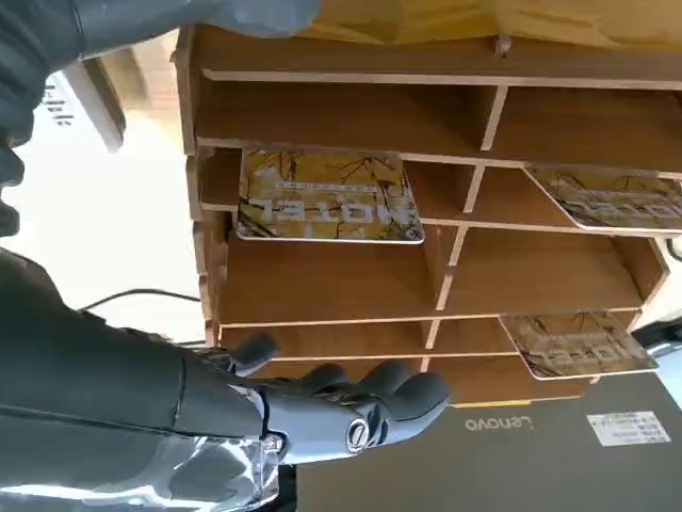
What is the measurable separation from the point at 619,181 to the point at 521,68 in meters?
0.056

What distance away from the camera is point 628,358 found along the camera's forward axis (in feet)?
0.624

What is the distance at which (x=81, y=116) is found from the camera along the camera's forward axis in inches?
7.63

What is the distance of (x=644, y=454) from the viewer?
39.1 centimetres

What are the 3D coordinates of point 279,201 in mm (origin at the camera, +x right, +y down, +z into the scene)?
(-18, -16, 135)

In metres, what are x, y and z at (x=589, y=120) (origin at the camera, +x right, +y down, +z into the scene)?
(0.098, -0.053, 0.182)

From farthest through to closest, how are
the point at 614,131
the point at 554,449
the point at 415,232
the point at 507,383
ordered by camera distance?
the point at 554,449
the point at 507,383
the point at 614,131
the point at 415,232

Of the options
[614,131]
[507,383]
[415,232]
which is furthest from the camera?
[507,383]

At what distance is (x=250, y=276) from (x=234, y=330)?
2.6 centimetres

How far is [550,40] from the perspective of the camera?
15.6cm

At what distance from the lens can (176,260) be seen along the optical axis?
37.3cm

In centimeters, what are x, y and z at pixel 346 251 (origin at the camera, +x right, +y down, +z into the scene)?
(0.3, -0.2, 22.3)

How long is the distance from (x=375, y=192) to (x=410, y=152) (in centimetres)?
2.4

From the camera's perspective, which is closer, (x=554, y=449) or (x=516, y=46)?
(x=516, y=46)

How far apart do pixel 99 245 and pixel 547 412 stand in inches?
15.89

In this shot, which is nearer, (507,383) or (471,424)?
(507,383)

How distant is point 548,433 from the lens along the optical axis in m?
0.402

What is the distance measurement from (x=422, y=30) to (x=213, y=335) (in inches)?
5.72

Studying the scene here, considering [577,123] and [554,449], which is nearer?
[577,123]

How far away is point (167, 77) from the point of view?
21.9 cm

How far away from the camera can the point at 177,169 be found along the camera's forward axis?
277mm

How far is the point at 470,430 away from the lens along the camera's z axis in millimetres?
400

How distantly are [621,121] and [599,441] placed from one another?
1.057 ft
